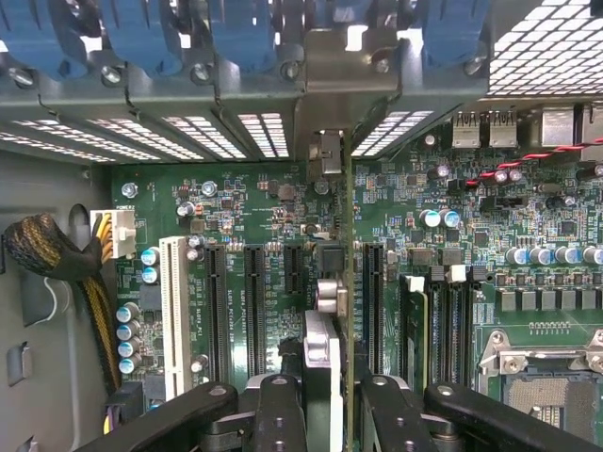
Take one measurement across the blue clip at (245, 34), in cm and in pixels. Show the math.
Real size ≈ 1.2 cm
Opposite edges: (213, 37), (273, 32)
Size in the image = sqrt((273 - 213)^2 + (37 - 32)^2) = 60 px
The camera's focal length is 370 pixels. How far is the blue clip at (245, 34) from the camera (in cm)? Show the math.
Distance = focal length * real size / size in the image = 370 * 1.2 / 60 = 7.4 cm
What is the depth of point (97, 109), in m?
0.089
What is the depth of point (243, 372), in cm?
19.8
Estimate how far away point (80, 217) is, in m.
0.182
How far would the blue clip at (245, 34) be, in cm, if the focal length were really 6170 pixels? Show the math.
Distance = focal length * real size / size in the image = 6170 * 1.2 / 60 = 123.4 cm
